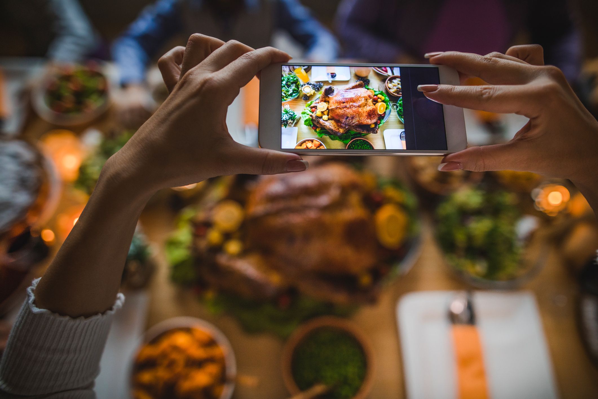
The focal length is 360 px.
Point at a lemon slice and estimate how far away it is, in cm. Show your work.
Pixel: (390, 226)
Edge pixels: (389, 203), (392, 249)
Size in the image = √((392 − 389)² + (249 − 203)²) = 46 px
Actual size ≈ 8.2 cm
Depth = focal length × actual size / size in the image = 360 × 8.2 / 46 = 64.2 cm
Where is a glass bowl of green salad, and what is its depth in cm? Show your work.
Pixel: (490, 238)
Edge pixels: (441, 203), (536, 273)
Size in the image = √((536 − 441)² + (273 − 203)²) = 118 px
Actual size ≈ 21.1 cm
Depth = focal length × actual size / size in the image = 360 × 21.1 / 118 = 64.4 cm
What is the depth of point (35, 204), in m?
0.61
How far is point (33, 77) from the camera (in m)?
0.74
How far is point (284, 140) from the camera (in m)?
0.40
